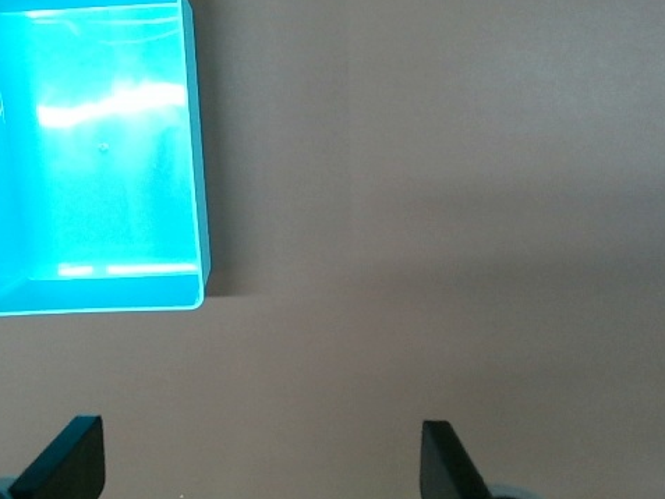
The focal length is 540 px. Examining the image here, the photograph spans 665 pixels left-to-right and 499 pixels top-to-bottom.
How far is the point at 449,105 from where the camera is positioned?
60.1 cm

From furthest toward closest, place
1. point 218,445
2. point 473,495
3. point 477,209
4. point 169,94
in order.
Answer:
1. point 218,445
2. point 477,209
3. point 169,94
4. point 473,495

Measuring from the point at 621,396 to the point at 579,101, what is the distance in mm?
362

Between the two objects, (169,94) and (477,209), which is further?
(477,209)

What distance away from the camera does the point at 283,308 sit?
637 mm

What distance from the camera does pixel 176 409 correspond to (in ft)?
2.153

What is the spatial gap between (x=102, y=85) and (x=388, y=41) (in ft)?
1.033

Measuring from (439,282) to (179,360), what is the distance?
325mm

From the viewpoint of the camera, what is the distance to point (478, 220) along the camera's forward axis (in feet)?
2.063

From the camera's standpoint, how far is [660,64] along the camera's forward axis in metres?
0.605

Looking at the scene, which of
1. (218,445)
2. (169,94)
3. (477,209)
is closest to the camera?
(169,94)

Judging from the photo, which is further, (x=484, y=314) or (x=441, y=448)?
(x=484, y=314)

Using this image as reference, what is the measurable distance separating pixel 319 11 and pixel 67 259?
0.400 meters

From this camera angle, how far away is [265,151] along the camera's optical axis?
59.9cm

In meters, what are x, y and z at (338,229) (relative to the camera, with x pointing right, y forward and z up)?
(0.005, 0.622, 0.023)

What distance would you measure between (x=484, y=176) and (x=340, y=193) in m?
0.162

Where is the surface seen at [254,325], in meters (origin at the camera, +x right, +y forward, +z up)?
(-0.094, 0.640, -0.090)

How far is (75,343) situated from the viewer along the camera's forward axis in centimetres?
63.2

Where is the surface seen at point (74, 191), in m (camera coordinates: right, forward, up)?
(-0.294, 0.596, 0.066)

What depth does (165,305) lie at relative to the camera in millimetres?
534

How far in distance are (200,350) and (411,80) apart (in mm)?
395

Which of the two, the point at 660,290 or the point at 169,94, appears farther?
the point at 660,290

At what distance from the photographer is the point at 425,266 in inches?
25.06
